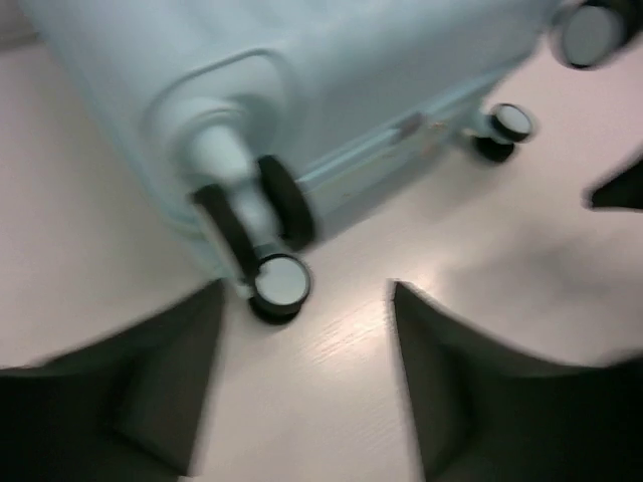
I'm wondering how far the spot at [84, 221] is from the spot at [97, 334]. Give it in cm. around 11.9 cm
From the camera's point of view, is the spot at [38, 229] or the spot at [533, 203] farther away? the spot at [533, 203]
the depth at the spot at [97, 334] in cm? around 35.2 cm
